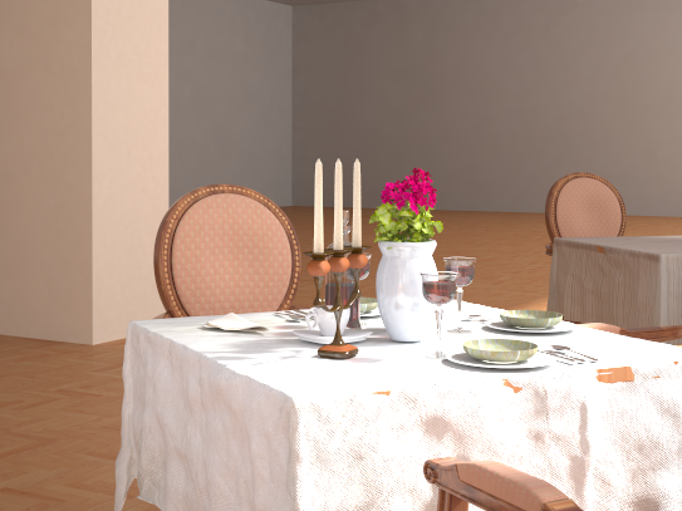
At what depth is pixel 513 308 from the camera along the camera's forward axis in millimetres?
7429

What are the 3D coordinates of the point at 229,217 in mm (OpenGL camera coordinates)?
(-281, 95, -2793)

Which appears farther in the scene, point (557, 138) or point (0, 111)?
point (557, 138)

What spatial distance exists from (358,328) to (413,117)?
1912cm

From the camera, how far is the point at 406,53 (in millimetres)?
20884

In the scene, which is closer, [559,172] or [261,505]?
[261,505]

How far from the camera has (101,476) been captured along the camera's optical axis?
3.51 m

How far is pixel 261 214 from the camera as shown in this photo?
2.84m

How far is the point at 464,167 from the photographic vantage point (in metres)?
20.5

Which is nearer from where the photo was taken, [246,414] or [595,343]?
[246,414]

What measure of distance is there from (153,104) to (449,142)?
48.4ft

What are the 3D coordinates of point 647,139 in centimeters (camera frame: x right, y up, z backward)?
(517, 196, -1888)

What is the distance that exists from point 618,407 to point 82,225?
4.49 m

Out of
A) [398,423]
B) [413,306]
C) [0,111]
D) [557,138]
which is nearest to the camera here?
[398,423]

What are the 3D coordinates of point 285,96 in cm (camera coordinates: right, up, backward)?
(-110, 317, -2195)

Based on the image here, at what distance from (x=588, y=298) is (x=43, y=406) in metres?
2.18

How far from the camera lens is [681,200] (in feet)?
61.4

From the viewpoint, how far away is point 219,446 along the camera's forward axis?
1.75 metres

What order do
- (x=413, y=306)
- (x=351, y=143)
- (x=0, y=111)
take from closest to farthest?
1. (x=413, y=306)
2. (x=0, y=111)
3. (x=351, y=143)

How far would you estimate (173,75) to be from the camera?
18759 millimetres

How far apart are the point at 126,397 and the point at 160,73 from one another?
14.2 feet

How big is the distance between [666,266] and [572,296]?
0.62m

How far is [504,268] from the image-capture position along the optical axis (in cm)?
1007
